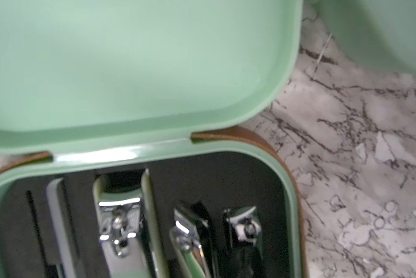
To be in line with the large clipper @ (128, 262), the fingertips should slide 4 cm to the left.
